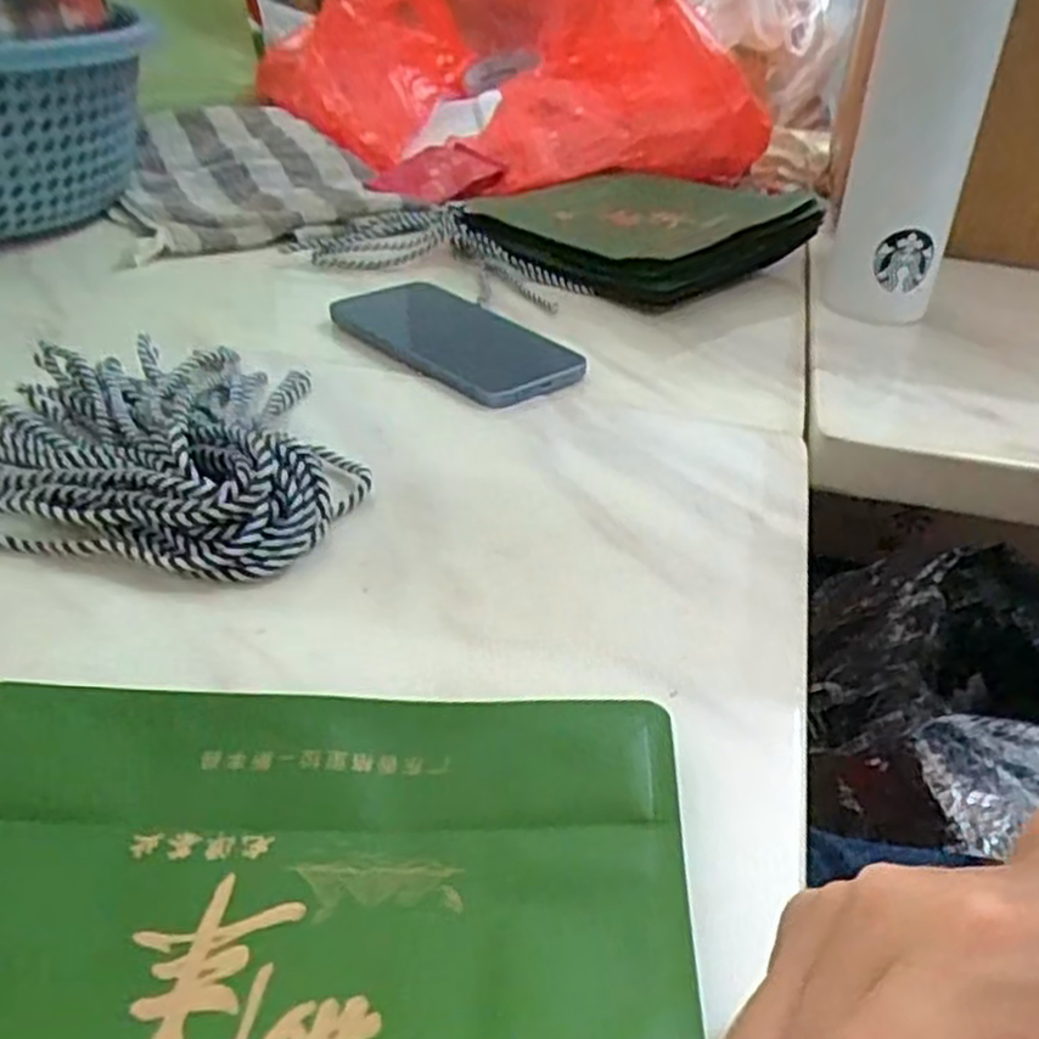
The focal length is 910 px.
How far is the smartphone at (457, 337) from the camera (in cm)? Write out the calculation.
Opposite edges: (329, 308), (585, 374)
True span across the line of sight ≈ 14.6 cm
Span in pixels = √((585 - 329)² + (374 - 308)²) = 264 px
Depth = focal length × true span / span in pixels = 910 × 14.6 / 264 = 50.3 cm
